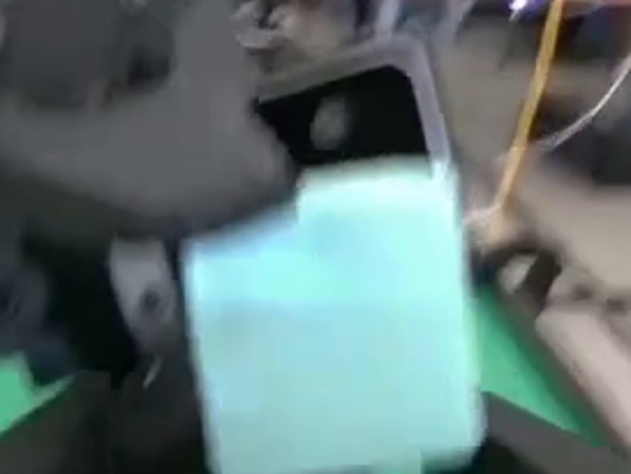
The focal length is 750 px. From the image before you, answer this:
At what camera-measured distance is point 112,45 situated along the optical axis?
0.395 ft

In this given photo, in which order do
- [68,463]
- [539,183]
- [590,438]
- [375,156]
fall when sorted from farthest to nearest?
1. [539,183]
2. [590,438]
3. [375,156]
4. [68,463]

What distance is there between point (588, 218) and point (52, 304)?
113.32 inches

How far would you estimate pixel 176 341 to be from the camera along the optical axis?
14.8cm

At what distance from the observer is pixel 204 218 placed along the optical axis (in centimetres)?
7.8

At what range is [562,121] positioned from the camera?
10.690 ft

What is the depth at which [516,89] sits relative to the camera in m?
3.811

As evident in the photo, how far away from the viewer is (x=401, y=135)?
0.182 meters

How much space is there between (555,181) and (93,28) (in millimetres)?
3103

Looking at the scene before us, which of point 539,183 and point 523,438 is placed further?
point 539,183

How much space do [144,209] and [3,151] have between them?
0.030 meters

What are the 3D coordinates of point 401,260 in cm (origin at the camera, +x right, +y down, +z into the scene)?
(0.8, 0.2, 8.0)

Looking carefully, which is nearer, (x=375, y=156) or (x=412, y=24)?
(x=375, y=156)

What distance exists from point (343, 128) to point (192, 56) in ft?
0.250

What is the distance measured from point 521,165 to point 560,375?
2.612m

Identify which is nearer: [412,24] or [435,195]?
[435,195]

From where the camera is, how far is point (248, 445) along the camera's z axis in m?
0.083

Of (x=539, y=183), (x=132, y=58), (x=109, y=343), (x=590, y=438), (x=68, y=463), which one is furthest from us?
(x=539, y=183)

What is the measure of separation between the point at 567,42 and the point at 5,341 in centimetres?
406.9

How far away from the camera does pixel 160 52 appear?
0.404ft

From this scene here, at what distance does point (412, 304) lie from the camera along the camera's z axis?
8.0cm

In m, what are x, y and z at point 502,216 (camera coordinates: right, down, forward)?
(0.629, -0.067, 2.751)

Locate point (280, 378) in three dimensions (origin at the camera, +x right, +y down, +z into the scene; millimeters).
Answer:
(-4, 15, 82)
